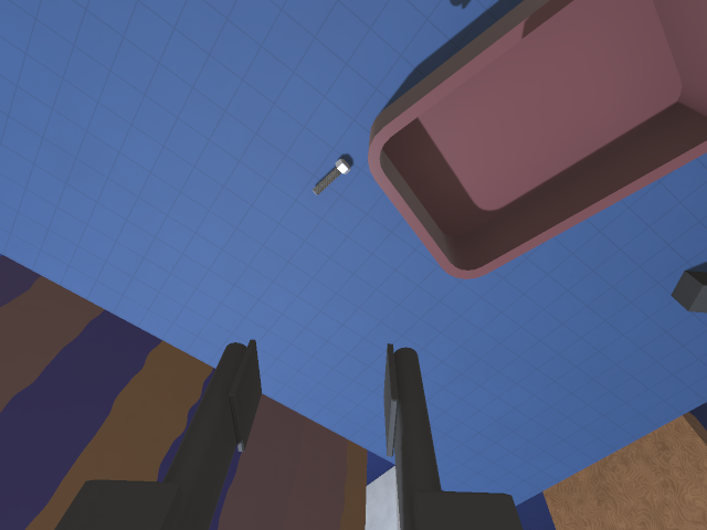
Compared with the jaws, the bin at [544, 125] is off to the right.
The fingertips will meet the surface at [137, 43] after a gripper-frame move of 13.4 cm to the left, 8.7 cm up and 20.1 cm forward.
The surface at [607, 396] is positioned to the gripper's right.
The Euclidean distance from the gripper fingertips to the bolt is 19.3 cm.
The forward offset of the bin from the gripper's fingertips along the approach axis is 19.1 cm.
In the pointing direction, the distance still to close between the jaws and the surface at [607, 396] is 20.1 cm.
